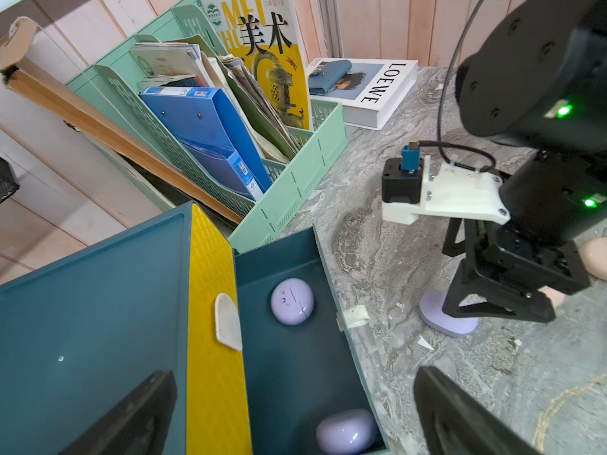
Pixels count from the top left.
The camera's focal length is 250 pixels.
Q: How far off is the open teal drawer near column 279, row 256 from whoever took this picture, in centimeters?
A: Approximately 29.3 cm.
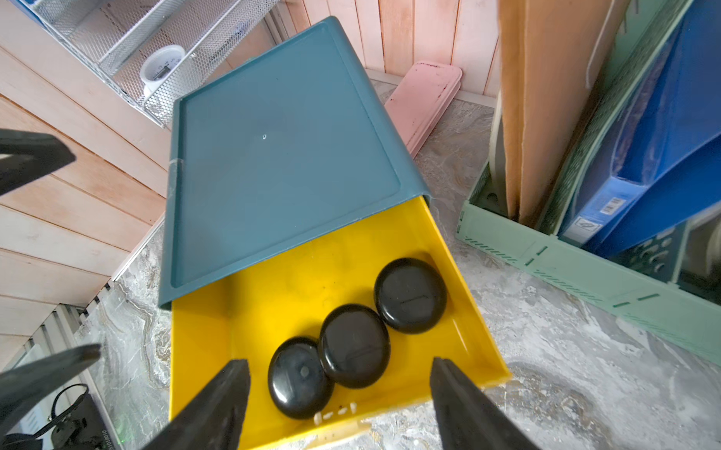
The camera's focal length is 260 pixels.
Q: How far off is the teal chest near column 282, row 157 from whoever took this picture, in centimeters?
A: Approximately 18.8 cm.
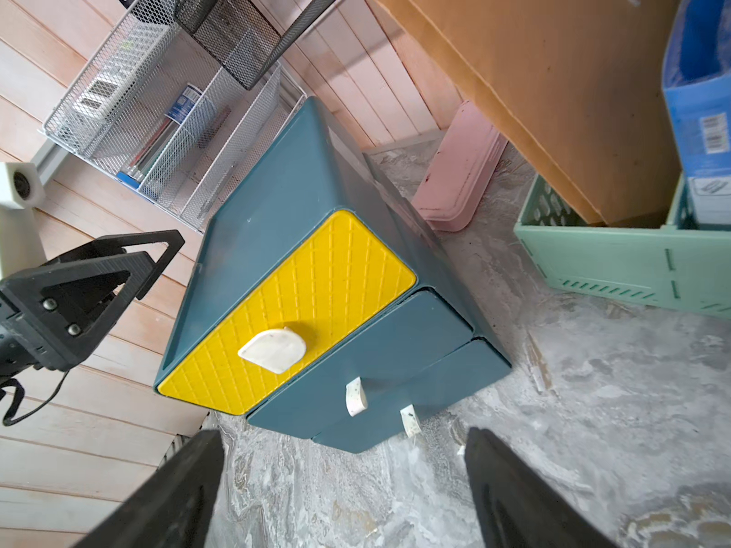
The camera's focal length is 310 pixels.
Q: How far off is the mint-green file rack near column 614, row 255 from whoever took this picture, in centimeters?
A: Approximately 20.9 cm.
